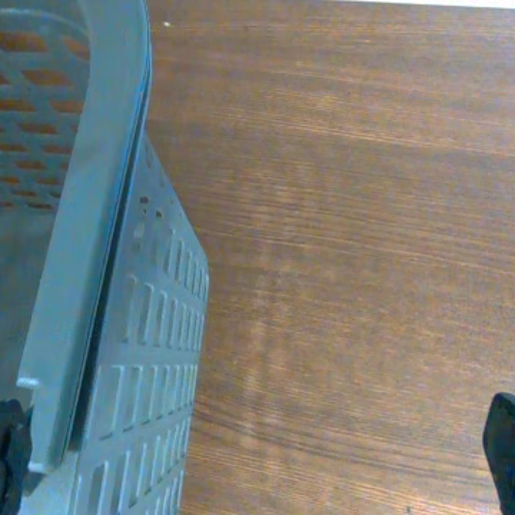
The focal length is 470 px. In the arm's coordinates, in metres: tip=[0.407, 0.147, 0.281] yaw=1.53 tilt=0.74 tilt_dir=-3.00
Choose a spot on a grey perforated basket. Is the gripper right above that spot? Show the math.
Grey perforated basket: at (6, 265)
Where the gripper would land: (318, 396)
Error right in the image ≈ -0.261 m
Error up in the image ≈ 0.105 m
Image right, in the arm's axes = (cos(yaw), sin(yaw)) = (cos(1.53), sin(1.53)) = (0.041, 0.999)
Image up, in the arm's axes = (-sin(yaw), cos(yaw)) = (-0.999, 0.041)
Move = error right · image right + error up · image up = -0.261 · (0.041, 0.999) + 0.105 · (-0.999, 0.041) = (-0.116, -0.256) m
Goal = tip + move = (0.407, 0.147) + (-0.116, -0.256) = (0.291, -0.109) m
Length of the move = √((-0.116)² + (-0.256)²) = 0.281 m
Lined up (within 0.02 m)? 0.281 ≥ 0.02, so no
